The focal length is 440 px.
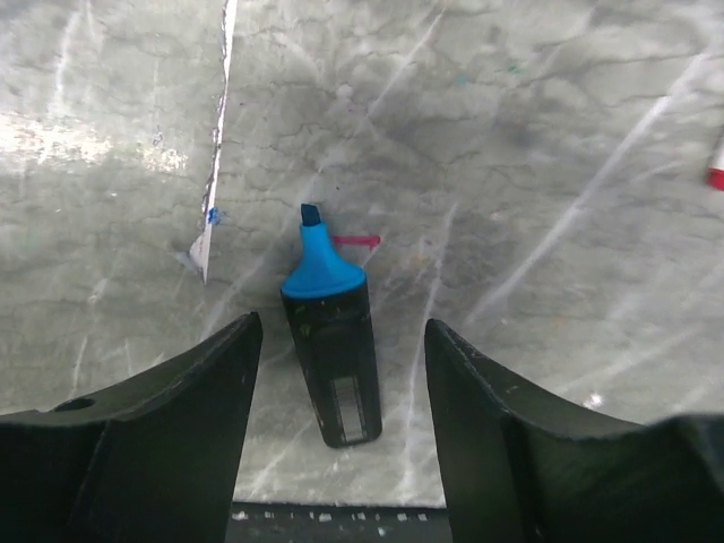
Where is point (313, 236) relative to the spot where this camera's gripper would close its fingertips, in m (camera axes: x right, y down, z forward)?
(-0.008, -0.029, -0.018)

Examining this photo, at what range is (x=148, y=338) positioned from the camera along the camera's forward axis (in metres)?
0.152

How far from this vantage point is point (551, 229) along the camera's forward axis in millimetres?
157

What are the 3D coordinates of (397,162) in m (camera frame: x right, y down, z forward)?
(0.012, -0.035, 0.138)

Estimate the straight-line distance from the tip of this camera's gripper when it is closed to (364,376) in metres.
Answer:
0.021

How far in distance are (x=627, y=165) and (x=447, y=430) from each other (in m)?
0.111

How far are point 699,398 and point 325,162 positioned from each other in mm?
212

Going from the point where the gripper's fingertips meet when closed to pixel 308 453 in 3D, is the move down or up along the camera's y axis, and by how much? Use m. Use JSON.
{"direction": "down", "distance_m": 0.058}

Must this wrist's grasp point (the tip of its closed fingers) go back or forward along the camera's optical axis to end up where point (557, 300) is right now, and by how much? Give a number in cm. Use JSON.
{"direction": "forward", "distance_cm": 2.2}

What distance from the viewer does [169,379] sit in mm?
90

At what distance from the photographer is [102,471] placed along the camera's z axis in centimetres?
6.0

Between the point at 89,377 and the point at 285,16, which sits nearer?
the point at 285,16

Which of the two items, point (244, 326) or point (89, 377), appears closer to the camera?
point (244, 326)

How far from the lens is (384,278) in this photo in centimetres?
15.6

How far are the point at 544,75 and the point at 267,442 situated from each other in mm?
167

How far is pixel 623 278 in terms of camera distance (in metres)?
0.172

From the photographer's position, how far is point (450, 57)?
0.416 feet

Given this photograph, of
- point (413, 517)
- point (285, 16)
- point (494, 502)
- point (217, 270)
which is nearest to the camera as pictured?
point (494, 502)

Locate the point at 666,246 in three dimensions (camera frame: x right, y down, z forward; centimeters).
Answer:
(11.7, -1.1, 16.8)

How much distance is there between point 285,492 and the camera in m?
0.196

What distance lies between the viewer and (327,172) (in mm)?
136

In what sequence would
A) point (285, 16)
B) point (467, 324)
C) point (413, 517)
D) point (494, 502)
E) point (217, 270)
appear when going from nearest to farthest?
1. point (494, 502)
2. point (285, 16)
3. point (217, 270)
4. point (467, 324)
5. point (413, 517)

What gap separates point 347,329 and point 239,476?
94 millimetres

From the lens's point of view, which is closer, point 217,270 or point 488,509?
point 488,509

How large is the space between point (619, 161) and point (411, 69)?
0.079 metres

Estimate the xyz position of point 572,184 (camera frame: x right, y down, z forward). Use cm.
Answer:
(7.3, -3.1, 15.1)
